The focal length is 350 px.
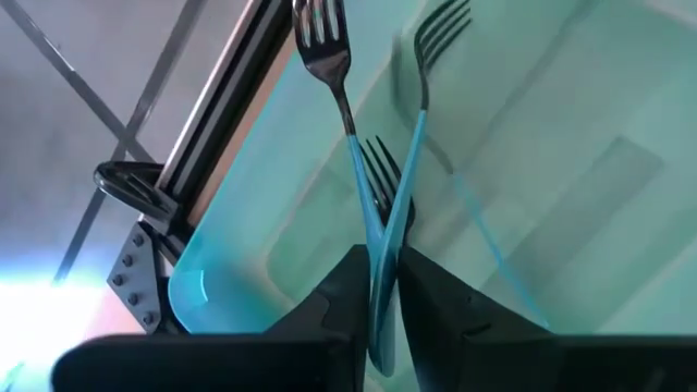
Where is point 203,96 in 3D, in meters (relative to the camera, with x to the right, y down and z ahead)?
(-0.097, -0.067, 0.229)

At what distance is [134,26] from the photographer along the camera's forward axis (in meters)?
1.49

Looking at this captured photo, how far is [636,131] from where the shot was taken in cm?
15.4

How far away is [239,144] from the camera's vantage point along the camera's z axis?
24.0 cm

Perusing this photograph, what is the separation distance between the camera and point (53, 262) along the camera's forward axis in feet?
6.00

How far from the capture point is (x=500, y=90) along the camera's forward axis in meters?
0.17

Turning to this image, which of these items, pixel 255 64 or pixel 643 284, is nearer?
pixel 643 284

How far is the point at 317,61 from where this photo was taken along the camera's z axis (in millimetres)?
136

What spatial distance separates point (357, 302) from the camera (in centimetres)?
7.0

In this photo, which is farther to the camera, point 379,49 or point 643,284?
point 379,49

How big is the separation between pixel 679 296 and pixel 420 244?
0.11 metres

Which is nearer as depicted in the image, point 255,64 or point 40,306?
point 255,64

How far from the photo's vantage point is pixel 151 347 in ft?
0.11

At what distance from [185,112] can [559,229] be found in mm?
1494

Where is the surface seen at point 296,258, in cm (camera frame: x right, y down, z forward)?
(-3.4, 3.7, 22.1)

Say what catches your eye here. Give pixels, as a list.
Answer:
- teal-handled fork (411, 166)

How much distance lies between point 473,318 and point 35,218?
8.176 ft

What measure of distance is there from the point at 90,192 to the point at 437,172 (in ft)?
6.45
